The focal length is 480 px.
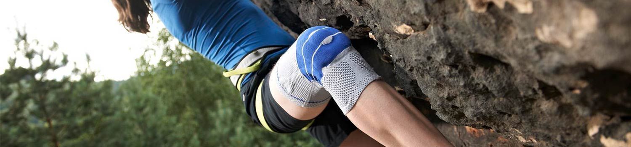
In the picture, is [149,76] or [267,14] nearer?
[267,14]

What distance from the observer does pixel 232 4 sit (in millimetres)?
2275

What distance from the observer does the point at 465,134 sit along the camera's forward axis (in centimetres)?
215

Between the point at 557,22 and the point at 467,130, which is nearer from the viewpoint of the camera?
the point at 557,22

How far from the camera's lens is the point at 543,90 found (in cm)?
112

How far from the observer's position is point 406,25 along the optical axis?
1.32 meters

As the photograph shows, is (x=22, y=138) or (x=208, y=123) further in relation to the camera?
(x=208, y=123)

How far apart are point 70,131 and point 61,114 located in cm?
26

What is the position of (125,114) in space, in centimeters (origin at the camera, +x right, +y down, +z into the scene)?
(-281, 61, 703)

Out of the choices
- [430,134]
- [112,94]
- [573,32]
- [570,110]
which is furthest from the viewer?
[112,94]

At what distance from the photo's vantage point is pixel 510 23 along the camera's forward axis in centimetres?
101

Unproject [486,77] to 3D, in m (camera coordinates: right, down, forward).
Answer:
(0.44, 0.01, 1.22)

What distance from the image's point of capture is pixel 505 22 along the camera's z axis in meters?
1.02

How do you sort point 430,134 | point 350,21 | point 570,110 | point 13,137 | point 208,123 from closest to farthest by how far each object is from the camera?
point 570,110, point 430,134, point 350,21, point 13,137, point 208,123

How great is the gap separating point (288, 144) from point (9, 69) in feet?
13.0

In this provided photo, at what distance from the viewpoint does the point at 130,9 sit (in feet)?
7.81

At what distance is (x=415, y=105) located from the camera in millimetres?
2201

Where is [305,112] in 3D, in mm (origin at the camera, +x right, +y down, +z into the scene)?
(-39, 148, 1807)

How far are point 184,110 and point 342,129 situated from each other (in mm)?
7631

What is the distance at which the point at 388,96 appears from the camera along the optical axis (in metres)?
1.47

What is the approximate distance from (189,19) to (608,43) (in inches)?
70.4

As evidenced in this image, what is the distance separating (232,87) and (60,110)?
3.17 meters

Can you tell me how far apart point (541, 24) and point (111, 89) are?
7149 millimetres
